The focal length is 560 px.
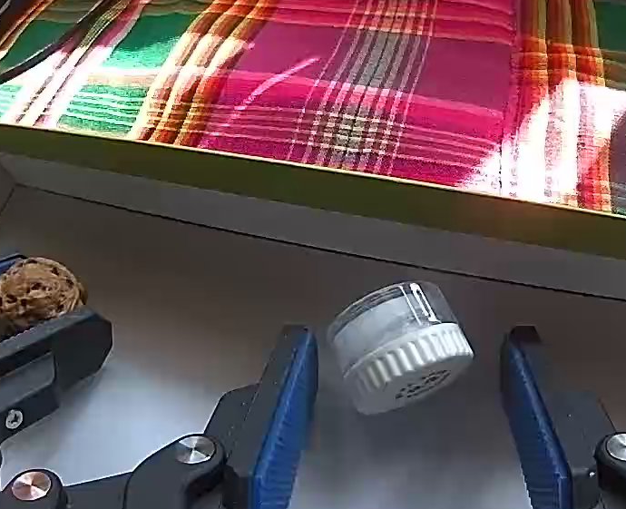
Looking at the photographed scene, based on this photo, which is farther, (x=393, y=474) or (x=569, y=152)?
(x=569, y=152)

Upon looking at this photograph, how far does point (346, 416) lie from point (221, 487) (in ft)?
0.166

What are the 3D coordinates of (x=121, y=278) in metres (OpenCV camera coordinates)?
(-0.056, 0.008, 0.156)

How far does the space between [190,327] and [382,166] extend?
71 mm

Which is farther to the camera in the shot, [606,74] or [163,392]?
[606,74]

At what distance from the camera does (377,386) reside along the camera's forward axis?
0.105 metres

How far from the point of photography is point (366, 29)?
197mm

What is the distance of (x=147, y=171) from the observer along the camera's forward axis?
144 mm

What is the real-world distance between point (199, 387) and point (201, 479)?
5.8 centimetres

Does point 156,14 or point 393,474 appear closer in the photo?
point 393,474

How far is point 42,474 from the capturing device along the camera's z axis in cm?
7.7

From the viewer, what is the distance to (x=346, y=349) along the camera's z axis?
4.38 inches

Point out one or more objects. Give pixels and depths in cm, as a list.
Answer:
- white ribbed cap (398, 360): 10.4 cm

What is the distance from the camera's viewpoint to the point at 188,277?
5.99 inches

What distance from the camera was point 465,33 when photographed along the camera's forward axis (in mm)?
188

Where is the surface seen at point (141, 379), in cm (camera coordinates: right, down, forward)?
(-4.6, 3.3, 14.0)

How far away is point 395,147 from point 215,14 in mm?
107

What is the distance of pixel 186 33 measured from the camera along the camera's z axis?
210 millimetres
